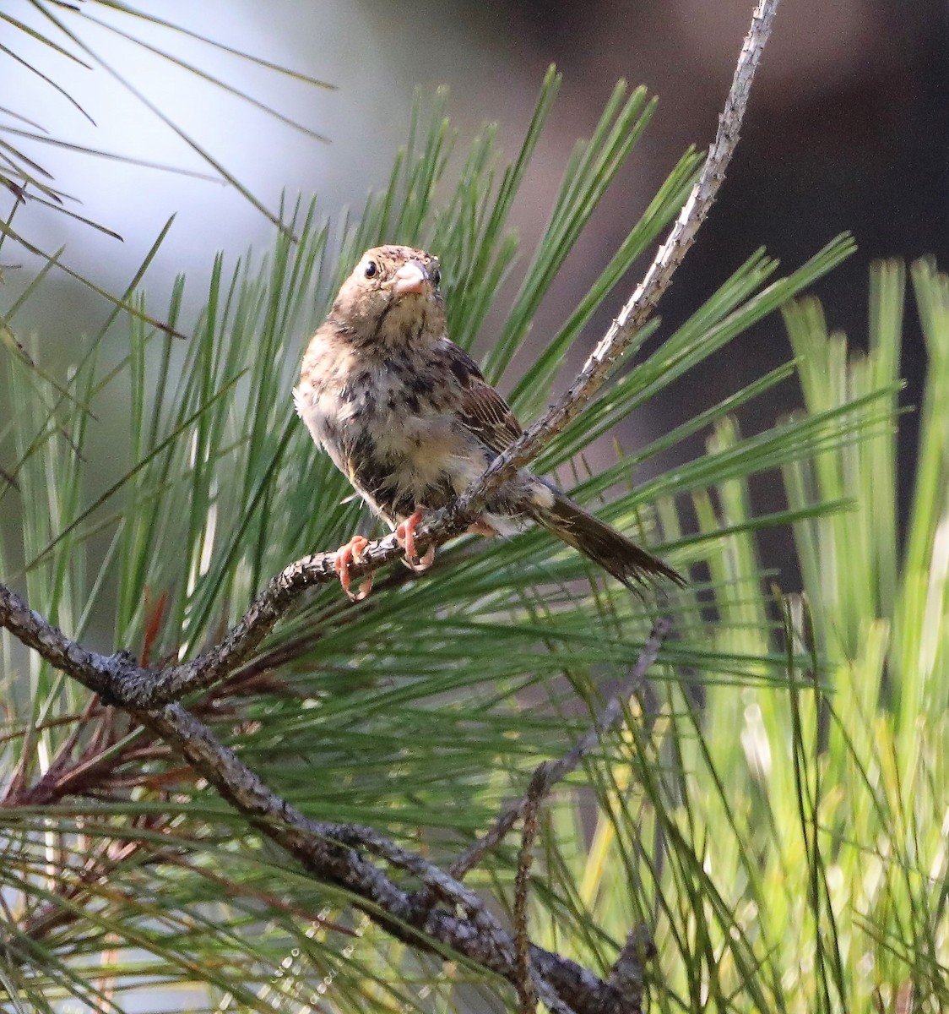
Along the camera's viewing axis, the sparrow is 60.9 centimeters out.
From where the picture was taken, the spot at pixel x=445, y=661 is about 51.9 centimeters away.
The direct distance between the sparrow near x=427, y=422 and the spot at pixel x=297, y=678 works out to 11.8 centimeters.
